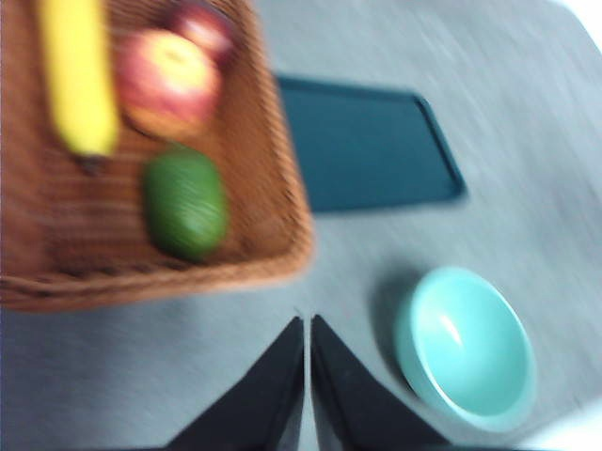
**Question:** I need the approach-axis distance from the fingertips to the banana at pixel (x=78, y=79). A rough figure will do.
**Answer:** 20 cm forward.

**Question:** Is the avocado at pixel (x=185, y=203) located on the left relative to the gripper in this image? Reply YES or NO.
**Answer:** YES

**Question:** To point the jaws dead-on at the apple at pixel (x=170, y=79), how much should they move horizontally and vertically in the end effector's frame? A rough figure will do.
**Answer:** It's 10 cm left and 6 cm up.

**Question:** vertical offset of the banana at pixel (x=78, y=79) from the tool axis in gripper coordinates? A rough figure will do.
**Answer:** Go 6 cm up.

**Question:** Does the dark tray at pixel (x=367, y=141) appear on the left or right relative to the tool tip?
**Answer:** Going by the photo, right.

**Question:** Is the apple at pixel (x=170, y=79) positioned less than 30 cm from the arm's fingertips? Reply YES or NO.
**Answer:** YES

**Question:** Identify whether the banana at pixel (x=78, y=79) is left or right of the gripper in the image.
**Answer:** Going by the photo, left.

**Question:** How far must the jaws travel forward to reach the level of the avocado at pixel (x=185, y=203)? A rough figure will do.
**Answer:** About 16 cm along the axis.

